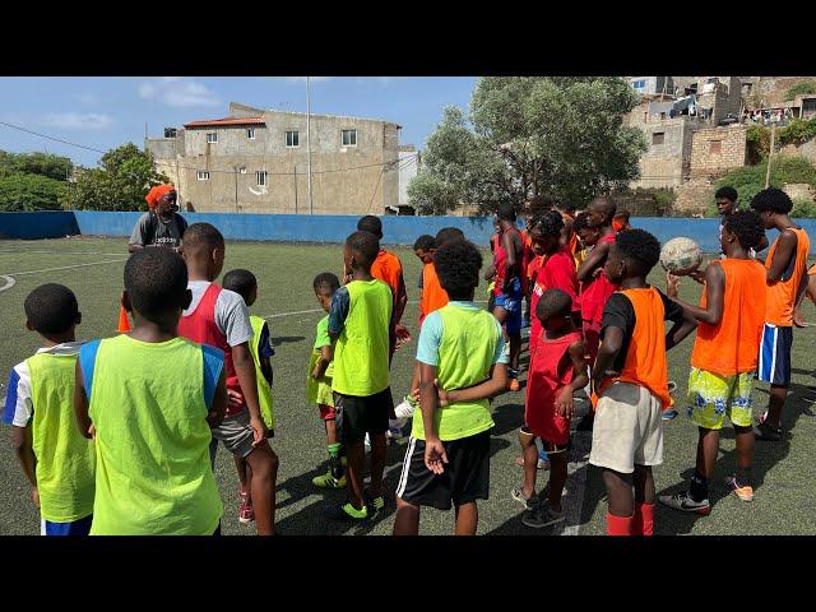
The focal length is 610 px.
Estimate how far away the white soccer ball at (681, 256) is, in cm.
384.2
